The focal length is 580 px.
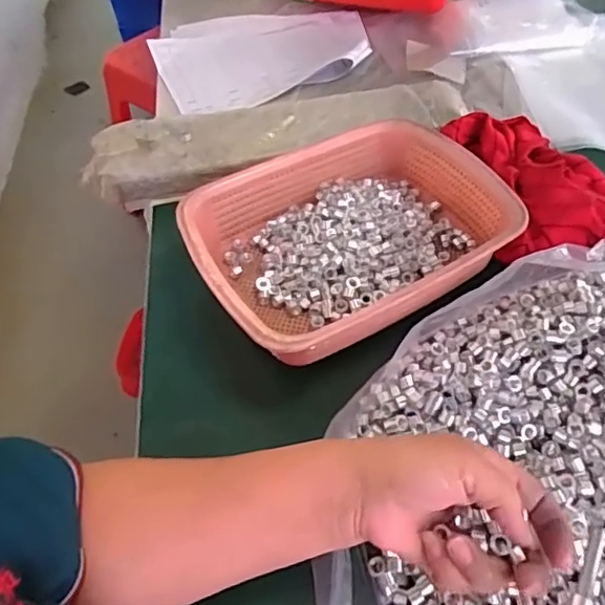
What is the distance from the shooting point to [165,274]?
60.8 cm

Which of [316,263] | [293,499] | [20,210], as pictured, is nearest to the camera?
[293,499]

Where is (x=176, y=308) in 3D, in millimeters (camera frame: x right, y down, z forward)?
(-122, 4, 590)

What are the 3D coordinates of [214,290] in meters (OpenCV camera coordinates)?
(-0.071, -0.011, 0.489)

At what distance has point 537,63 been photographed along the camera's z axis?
2.681 feet

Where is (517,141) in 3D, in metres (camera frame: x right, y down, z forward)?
(0.250, -0.188, 0.647)

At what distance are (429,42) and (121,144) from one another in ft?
1.74

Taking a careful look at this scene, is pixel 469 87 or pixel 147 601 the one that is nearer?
pixel 147 601

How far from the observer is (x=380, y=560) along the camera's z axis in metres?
0.42

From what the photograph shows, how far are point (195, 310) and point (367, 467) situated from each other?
284 millimetres

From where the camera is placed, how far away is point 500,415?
0.45 meters

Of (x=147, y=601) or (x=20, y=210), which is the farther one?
(x=20, y=210)

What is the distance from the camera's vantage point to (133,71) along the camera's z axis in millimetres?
1336

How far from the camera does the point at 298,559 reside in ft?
1.26

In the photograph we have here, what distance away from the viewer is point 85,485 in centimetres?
39.5

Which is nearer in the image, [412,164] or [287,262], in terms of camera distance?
[287,262]

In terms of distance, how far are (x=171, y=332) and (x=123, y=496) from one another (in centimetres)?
20.9

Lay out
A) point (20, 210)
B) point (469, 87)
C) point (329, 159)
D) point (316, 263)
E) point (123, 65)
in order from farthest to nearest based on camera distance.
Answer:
point (20, 210), point (123, 65), point (469, 87), point (329, 159), point (316, 263)

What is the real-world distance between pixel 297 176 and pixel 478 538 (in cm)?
38.7

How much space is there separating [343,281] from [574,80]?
524 mm

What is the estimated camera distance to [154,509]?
1.259 ft

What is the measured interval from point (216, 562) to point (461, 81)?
2.264 feet

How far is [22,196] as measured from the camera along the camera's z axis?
1683 mm
